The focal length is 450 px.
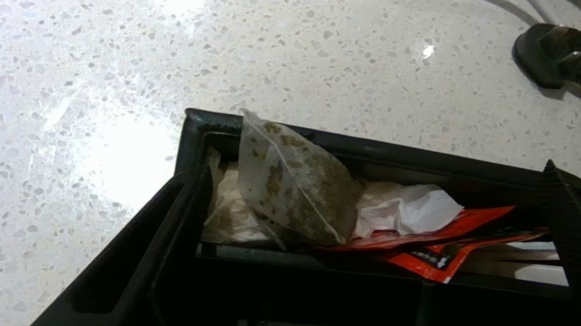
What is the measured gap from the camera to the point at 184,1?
248 millimetres

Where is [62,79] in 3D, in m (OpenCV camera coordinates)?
(-0.107, -0.039, 0.228)

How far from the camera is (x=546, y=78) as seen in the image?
256 millimetres

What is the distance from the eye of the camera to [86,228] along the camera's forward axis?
0.211 metres

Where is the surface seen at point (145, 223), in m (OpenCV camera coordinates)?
(-0.030, 0.013, 0.098)

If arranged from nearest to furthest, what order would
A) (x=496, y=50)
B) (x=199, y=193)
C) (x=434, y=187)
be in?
1. (x=199, y=193)
2. (x=434, y=187)
3. (x=496, y=50)

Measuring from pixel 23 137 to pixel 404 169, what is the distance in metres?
0.176

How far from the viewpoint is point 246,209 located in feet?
0.418

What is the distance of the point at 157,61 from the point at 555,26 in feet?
0.714

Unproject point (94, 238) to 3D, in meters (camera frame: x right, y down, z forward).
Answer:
(-0.087, 0.034, 0.210)

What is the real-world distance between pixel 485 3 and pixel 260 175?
0.223m

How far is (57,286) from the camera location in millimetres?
203

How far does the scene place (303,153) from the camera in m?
0.120

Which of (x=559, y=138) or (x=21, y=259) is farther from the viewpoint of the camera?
(x=559, y=138)

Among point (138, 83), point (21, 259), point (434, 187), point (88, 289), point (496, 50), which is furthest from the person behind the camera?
point (496, 50)

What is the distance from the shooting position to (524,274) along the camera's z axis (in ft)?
0.427

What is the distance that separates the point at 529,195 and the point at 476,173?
0.064 feet

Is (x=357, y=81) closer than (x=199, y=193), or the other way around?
(x=199, y=193)

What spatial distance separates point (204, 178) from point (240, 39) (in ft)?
0.473

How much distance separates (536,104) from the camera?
0.860ft

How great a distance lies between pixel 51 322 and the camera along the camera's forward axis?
0.073 metres

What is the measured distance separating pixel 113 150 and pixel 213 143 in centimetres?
11.2
